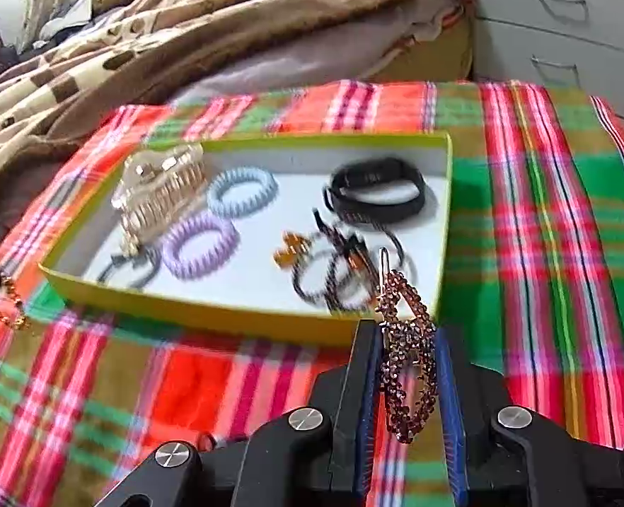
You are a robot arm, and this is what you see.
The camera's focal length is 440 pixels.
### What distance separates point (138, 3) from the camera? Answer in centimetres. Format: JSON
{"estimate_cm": 121.2}

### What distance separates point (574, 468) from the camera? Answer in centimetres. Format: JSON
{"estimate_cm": 5.8}

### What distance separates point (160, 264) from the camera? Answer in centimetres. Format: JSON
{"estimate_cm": 29.8}

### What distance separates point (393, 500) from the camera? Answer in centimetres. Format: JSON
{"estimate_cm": 16.4}

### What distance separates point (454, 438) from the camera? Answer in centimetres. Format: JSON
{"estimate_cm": 7.5}

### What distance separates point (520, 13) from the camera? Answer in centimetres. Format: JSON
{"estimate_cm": 70.5}

